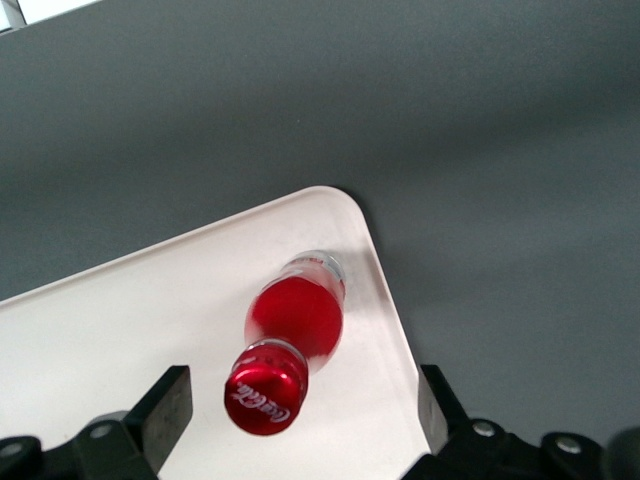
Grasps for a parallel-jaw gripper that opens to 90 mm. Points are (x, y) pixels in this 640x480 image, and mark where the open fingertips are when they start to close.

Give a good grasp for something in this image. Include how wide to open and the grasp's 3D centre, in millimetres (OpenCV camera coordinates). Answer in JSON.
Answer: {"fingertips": [[218, 340], [332, 380]], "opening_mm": 51, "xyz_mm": [-20, 51, 161]}

